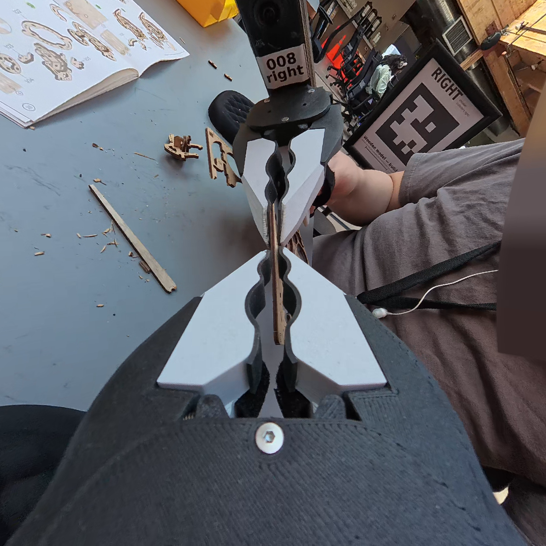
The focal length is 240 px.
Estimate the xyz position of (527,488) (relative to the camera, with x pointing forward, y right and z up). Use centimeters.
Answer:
(20.9, 23.0, -19.4)

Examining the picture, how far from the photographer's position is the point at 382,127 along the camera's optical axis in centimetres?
71.3

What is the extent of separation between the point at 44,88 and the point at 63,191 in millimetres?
90

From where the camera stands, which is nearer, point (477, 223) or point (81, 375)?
point (81, 375)

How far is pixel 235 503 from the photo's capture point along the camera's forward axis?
4.2 cm

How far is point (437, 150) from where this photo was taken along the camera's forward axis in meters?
0.674

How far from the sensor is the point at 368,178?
0.334 m

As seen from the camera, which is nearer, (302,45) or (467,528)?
(467,528)

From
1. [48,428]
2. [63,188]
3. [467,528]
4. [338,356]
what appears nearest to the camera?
[467,528]

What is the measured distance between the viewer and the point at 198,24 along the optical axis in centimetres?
43.0

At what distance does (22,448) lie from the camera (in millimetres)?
95

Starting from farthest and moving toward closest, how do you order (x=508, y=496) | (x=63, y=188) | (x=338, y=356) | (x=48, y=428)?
(x=508, y=496) > (x=63, y=188) > (x=48, y=428) > (x=338, y=356)

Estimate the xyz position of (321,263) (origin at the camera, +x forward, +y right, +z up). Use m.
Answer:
(0.356, 0.074, 0.014)

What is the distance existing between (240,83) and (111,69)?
0.906 feet

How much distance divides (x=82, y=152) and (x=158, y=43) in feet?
0.786

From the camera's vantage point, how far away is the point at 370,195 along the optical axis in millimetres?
343

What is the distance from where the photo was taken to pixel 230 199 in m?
0.271

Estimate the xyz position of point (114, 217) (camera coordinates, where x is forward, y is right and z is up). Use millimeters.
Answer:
(175, -115, 40)

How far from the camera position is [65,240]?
6.01 inches

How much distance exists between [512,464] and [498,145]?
371 mm

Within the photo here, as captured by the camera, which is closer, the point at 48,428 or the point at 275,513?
the point at 275,513

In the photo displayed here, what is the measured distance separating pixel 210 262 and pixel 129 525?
18.5 cm

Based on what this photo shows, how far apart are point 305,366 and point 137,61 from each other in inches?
14.27
